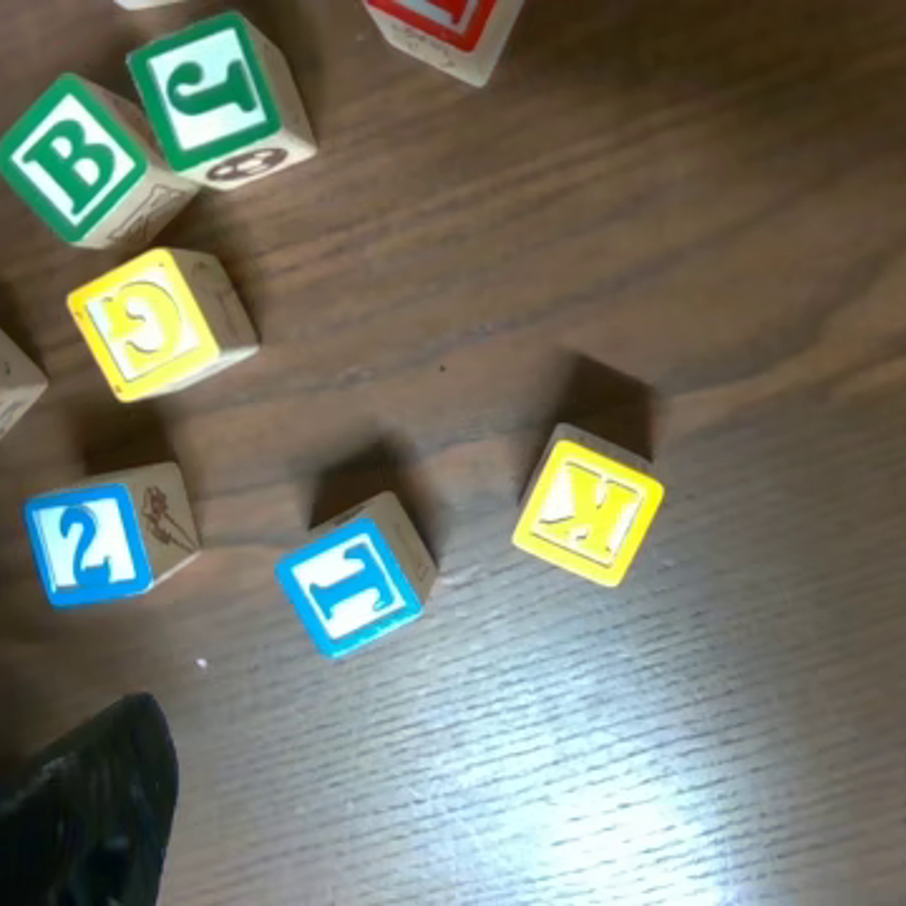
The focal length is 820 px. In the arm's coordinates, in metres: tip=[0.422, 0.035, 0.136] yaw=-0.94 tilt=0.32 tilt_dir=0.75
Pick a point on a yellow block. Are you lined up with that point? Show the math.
Yellow block: pixel (590, 514)
Where the gripper would land: (547, 537)
Offset right in the picture ≈ 0.011 m
Offset up in the picture ≈ 0.006 m
Picture right, in the arm's axes = (cos(yaw), sin(yaw)) = (cos(-0.94), sin(-0.94)) = (0.590, -0.808)
Picture up, in the arm's axes = (-sin(yaw), cos(yaw)) = (0.808, 0.590)
Move = offset right × picture right + offset up × picture up = 0.011 × (0.590, -0.808) + 0.006 × (0.808, 0.590) = (0.011, -0.005) m
New position = tip + move = (0.422, 0.035) + (0.011, -0.005) = (0.433, 0.030) m
Length of the move = √(0.011² + (-0.005)²) = 0.012 m
Lined up (within 0.02 m)? 0.012 < 0.02, so yes
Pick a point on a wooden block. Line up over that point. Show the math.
Wooden block: pixel (79, 164)
Where the gripper would land: (547, 537)
Offset right in the picture ≈ -0.114 m
Offset up in the picture ≈ 0.091 m
Picture right, in the arm's axes = (cos(yaw), sin(yaw)) = (cos(-0.94), sin(-0.94)) = (0.590, -0.808)
Picture up, in the arm's axes = (-sin(yaw), cos(yaw)) = (0.808, 0.590)
Move = offset right × picture right + offset up × picture up = -0.114 × (0.590, -0.808) + 0.091 × (0.808, 0.590) = (0.006, 0.146) m
New position = tip + move = (0.422, 0.035) + (0.006, 0.146) = (0.428, 0.181) m
Length of the move = √(0.006² + 0.146²) = 0.146 m
Lined up before the move (within 0.02 m)? 0.146 ≥ 0.02, so no
